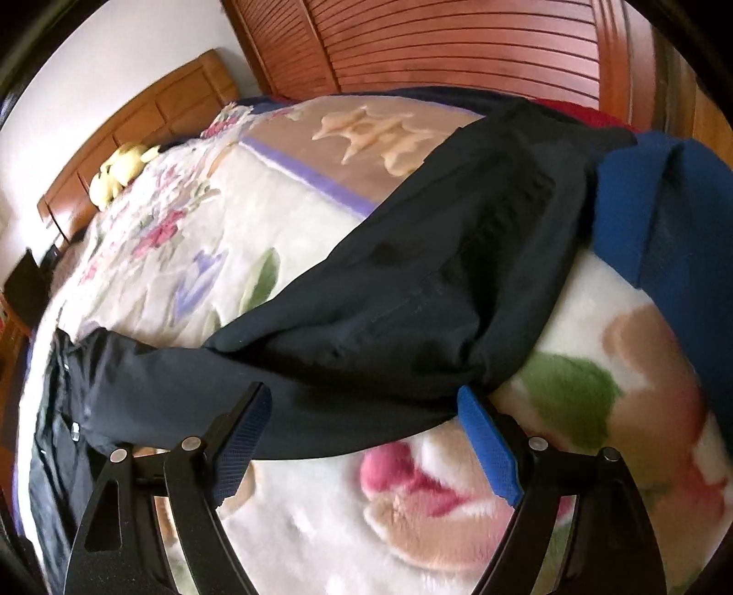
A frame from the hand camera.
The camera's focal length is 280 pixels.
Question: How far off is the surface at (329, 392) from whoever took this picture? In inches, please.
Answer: 4.3 inches.

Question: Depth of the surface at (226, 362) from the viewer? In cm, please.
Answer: 13.6 centimetres.

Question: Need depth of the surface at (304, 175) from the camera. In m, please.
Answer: 0.203 metres.

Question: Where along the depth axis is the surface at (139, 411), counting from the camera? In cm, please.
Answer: 14.6 centimetres.

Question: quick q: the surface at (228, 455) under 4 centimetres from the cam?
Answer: No.

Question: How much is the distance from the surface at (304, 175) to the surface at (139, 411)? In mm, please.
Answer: 221 millimetres.

